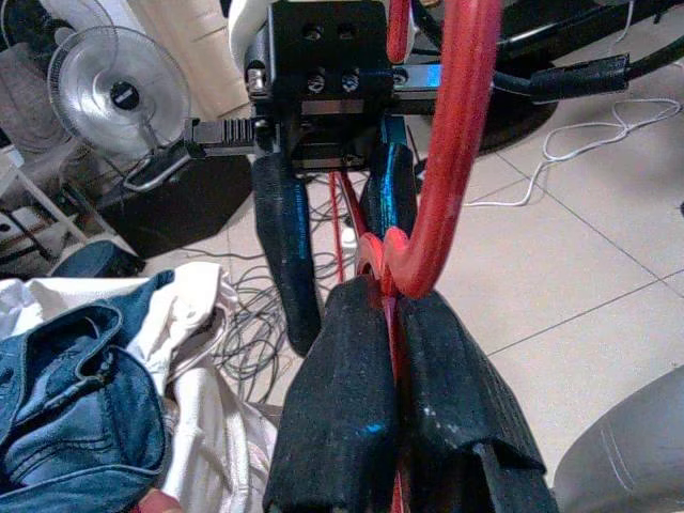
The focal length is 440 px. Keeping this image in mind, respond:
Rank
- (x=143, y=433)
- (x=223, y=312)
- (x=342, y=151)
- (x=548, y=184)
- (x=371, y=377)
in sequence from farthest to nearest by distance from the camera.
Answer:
(x=548, y=184), (x=223, y=312), (x=143, y=433), (x=342, y=151), (x=371, y=377)

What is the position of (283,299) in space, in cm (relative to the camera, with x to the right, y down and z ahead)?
(-2.2, 1.6, 15.6)

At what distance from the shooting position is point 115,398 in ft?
1.024

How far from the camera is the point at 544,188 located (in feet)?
4.765

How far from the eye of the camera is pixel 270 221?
0.149 m

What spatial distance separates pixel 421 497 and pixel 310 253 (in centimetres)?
10.0

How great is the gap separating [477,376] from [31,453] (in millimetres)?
361

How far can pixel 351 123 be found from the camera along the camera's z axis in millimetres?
156

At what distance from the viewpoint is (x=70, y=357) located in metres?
0.343

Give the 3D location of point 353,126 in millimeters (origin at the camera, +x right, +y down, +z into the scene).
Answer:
(3, -46, 158)

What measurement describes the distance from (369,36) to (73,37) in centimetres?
166.7

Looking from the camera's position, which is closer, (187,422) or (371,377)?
(371,377)

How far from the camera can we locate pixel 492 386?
0.205 ft

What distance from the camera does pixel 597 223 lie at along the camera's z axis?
127.4cm

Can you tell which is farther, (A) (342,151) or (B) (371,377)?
(A) (342,151)

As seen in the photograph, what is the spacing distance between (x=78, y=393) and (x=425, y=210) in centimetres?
34.9

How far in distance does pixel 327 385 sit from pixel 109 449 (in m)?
0.305

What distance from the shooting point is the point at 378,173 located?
142 millimetres

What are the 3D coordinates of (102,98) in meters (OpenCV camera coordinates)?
(-0.844, -0.538, 1.504)

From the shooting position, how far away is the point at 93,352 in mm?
325

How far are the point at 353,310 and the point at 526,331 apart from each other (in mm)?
1126

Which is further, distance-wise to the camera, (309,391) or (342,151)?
(342,151)

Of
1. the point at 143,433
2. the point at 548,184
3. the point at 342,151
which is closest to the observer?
the point at 342,151
